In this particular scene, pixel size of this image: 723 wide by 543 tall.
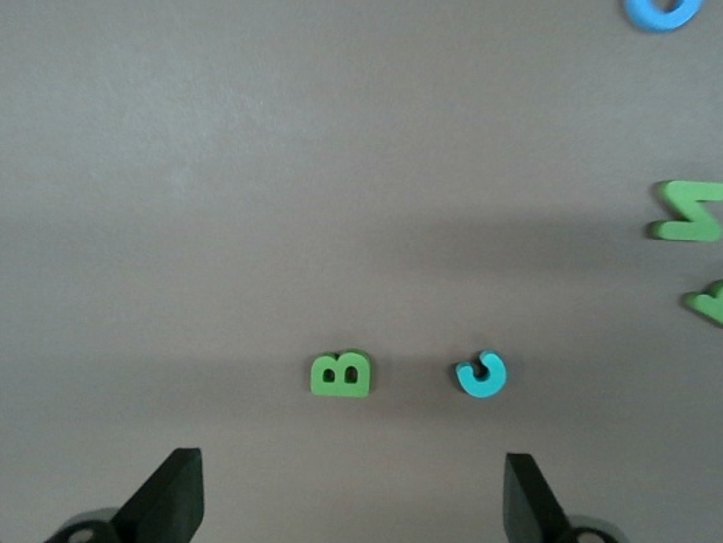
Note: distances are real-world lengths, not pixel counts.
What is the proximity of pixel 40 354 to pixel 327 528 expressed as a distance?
0.187m

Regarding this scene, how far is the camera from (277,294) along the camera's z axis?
0.285 meters

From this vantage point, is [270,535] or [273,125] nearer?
[273,125]

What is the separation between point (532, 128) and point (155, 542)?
9.32 inches

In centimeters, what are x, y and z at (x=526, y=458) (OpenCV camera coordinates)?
(4.5, 5.1, 14.2)

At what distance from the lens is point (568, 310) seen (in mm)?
280

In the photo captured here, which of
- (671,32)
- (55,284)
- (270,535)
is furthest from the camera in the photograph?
(270,535)

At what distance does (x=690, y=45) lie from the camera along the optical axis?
0.254 meters

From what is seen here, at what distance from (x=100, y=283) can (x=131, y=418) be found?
78 mm

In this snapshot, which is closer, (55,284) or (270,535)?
(55,284)

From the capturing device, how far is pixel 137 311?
289mm

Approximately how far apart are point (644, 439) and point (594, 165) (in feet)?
0.517

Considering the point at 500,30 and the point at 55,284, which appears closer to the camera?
the point at 500,30

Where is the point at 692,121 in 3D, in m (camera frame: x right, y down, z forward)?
(0.168, -0.076, 0.261)

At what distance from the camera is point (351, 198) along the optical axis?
0.899 feet

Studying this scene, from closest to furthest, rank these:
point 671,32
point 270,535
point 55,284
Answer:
1. point 671,32
2. point 55,284
3. point 270,535

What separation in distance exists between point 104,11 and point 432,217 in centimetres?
18.8

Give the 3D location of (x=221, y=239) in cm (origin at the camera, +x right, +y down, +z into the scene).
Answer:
(-7.2, -1.7, 28.1)

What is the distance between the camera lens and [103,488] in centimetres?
30.9

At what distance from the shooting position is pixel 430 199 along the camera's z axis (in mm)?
273

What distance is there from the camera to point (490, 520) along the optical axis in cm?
30.4

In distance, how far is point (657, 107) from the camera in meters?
0.260

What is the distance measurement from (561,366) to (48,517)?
30.7cm
